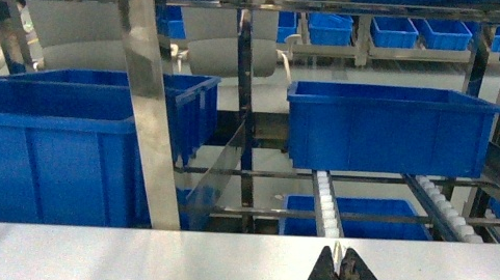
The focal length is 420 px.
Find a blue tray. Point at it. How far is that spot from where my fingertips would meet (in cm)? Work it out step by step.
Where the fingertips would meet: at (339, 258), depth ≈ 10.1 cm
Blue tray: at (346, 126), depth ≈ 90.4 cm
Ahead = object depth − fingertip depth = 90.4 − 10.1 = 80.3 cm
Right of the fingertips ≈ 8.7 cm
Down from the fingertips ≈ -10.6 cm
Total distance = √(ahead² + right² + down²) = √(80.3² + 8.7² + (-10.6)²) = 81.5 cm
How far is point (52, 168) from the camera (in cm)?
56.8
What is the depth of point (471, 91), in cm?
114.5
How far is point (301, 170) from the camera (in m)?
1.466
